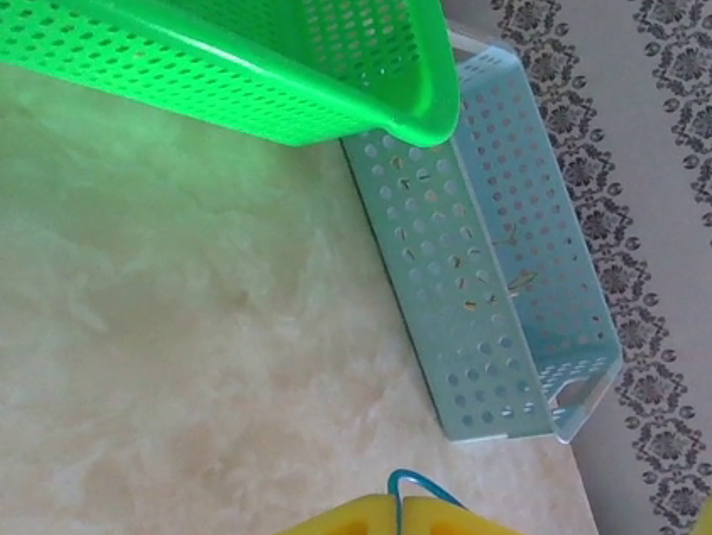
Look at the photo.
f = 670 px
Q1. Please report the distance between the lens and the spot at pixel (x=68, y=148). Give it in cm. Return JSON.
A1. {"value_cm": 29.2}

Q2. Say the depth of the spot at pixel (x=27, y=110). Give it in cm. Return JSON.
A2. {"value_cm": 28.2}

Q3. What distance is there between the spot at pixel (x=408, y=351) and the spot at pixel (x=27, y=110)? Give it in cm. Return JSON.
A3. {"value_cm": 27.3}

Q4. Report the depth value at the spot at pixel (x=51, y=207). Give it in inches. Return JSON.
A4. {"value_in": 10.9}

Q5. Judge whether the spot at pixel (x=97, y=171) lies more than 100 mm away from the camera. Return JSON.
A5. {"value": true}

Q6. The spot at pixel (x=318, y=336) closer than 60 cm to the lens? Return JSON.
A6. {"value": true}

